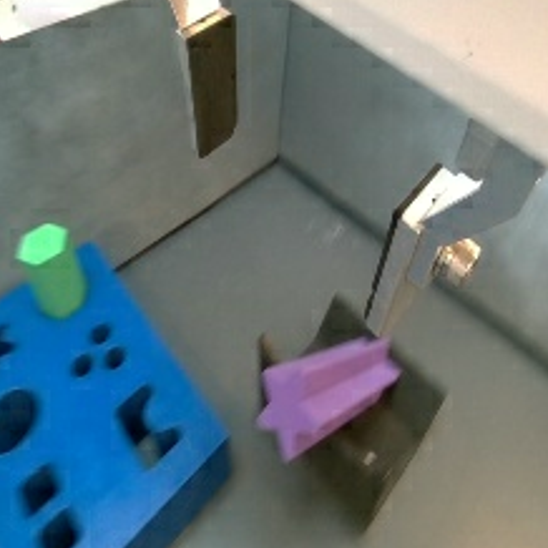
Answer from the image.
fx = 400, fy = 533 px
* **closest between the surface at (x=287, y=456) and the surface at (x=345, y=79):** The surface at (x=287, y=456).
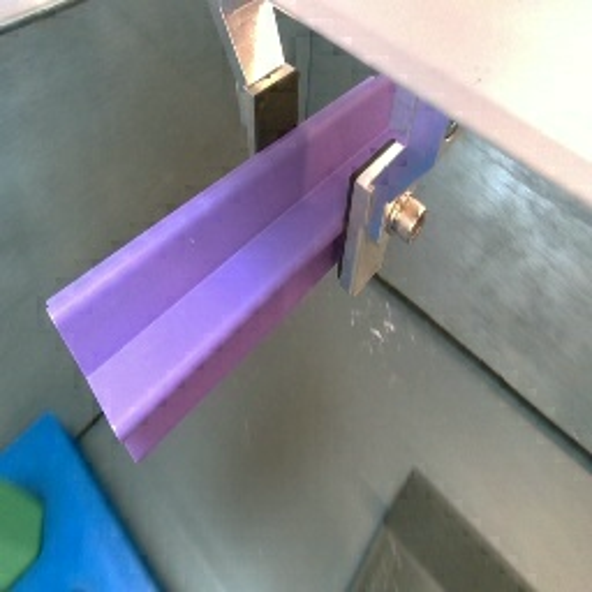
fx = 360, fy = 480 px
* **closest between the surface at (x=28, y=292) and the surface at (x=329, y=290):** The surface at (x=28, y=292).
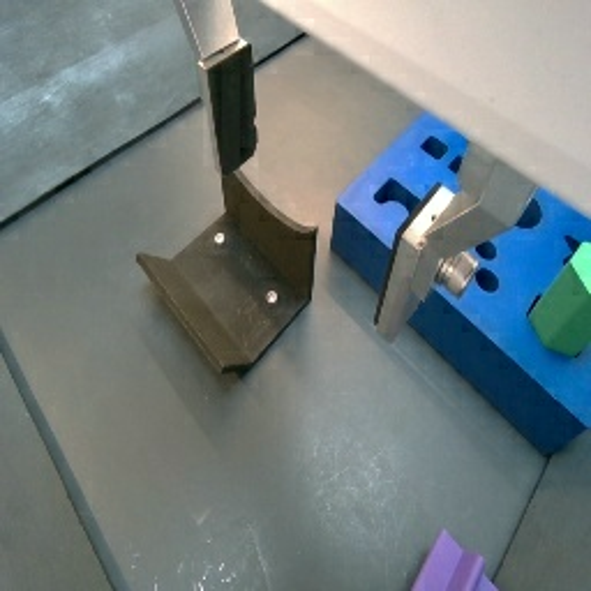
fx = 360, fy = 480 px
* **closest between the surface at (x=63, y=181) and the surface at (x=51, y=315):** The surface at (x=51, y=315).
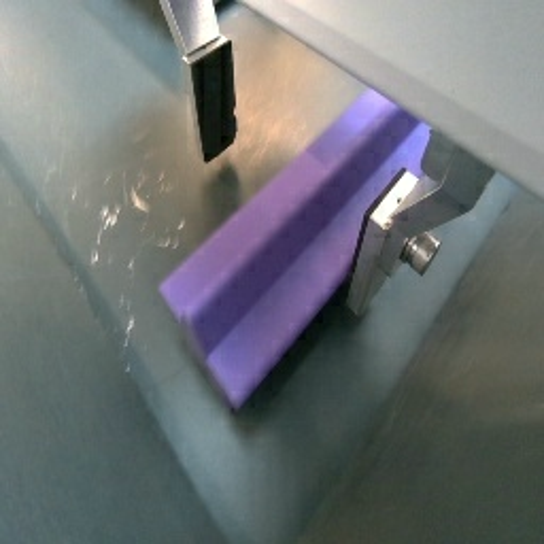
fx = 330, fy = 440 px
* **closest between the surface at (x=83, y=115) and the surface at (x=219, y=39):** The surface at (x=219, y=39).
